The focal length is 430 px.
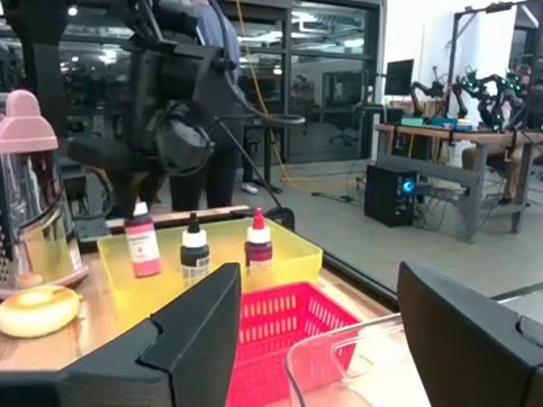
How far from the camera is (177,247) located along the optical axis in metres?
0.636

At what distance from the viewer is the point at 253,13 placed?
15.171 feet

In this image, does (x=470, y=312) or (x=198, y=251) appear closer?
(x=470, y=312)

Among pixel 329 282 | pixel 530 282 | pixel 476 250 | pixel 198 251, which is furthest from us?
pixel 476 250

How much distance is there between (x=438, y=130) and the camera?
3.068 m

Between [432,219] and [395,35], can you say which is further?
[395,35]

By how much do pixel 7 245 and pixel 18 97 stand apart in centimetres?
17.6

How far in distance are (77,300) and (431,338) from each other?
495 millimetres

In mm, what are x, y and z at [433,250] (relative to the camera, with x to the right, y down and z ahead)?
(1145, 331, 2926)

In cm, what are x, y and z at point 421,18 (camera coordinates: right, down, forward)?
(158.0, -193.2, 438.2)

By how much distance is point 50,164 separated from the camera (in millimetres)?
537

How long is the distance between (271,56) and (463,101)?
7.409ft

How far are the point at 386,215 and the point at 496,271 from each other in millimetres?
1007

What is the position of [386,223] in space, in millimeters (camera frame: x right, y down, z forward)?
(939, 159, 3405)

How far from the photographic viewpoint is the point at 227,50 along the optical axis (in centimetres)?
48.7

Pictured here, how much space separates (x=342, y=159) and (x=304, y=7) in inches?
71.35

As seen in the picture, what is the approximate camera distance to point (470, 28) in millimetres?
3907

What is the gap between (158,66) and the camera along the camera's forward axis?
48.4cm

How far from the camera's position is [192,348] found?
68 millimetres

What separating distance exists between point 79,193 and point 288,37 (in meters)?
4.589

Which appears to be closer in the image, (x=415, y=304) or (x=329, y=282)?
(x=415, y=304)

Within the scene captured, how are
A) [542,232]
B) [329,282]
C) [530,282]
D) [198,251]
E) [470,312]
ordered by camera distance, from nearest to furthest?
[470,312]
[198,251]
[329,282]
[530,282]
[542,232]

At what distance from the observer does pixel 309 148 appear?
5.168 m
